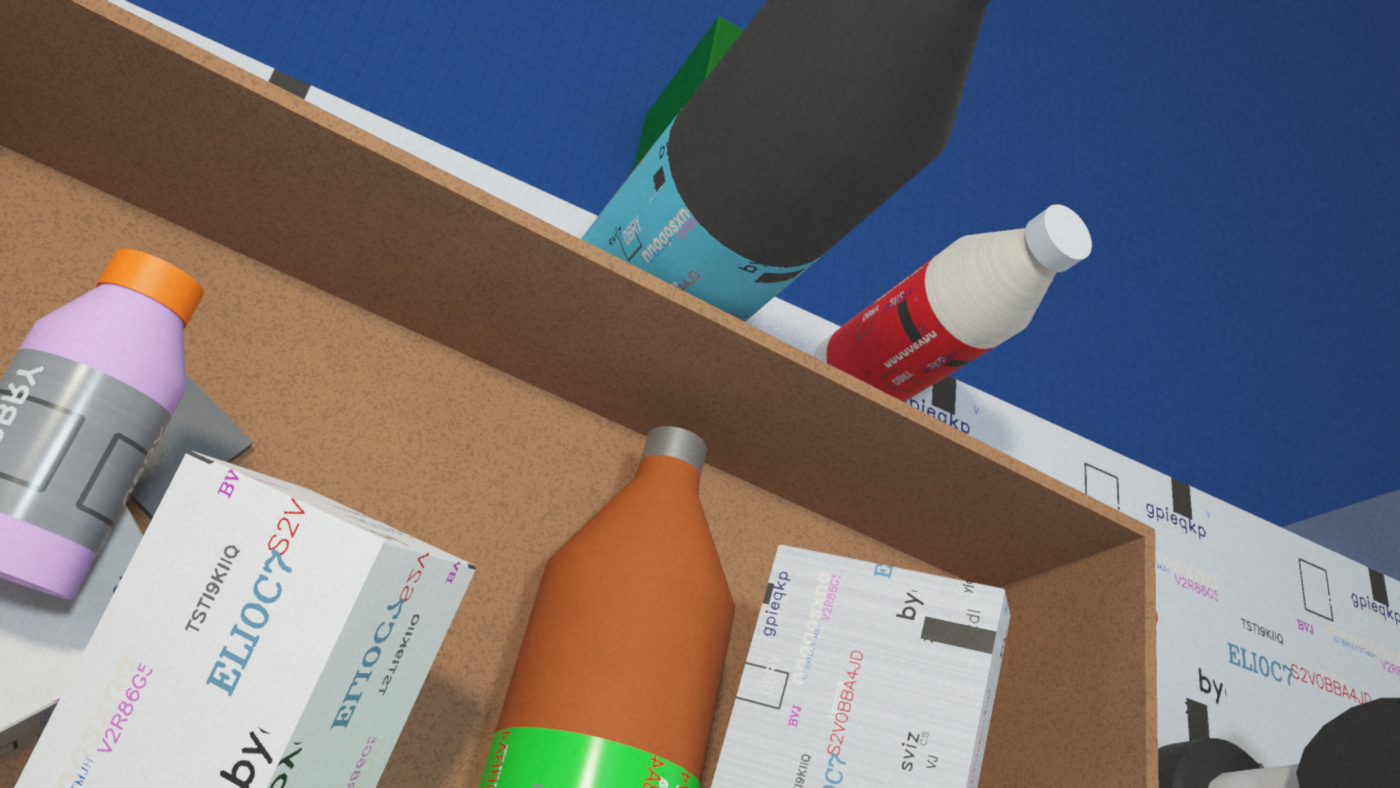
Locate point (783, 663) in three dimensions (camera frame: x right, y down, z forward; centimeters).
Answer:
(3.4, 10.9, 44.8)

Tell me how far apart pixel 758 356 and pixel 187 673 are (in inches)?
10.57

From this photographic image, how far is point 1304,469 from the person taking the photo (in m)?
2.502

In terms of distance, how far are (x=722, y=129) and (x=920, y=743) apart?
0.246 meters

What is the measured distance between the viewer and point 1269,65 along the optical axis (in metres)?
3.213

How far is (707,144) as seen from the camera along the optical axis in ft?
1.424

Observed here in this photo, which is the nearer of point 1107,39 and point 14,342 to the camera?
point 14,342

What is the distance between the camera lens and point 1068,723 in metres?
0.558

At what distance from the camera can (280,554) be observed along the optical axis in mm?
328

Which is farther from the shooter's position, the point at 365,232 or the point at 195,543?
the point at 365,232

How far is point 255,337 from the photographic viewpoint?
50.5 centimetres

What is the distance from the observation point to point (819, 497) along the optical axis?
0.603 metres

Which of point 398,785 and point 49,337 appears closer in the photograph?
point 49,337

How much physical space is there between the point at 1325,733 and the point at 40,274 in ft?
2.177

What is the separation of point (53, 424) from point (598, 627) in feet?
0.684

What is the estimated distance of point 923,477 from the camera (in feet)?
1.841

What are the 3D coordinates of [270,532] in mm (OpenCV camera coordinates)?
(-129, 42, 331)
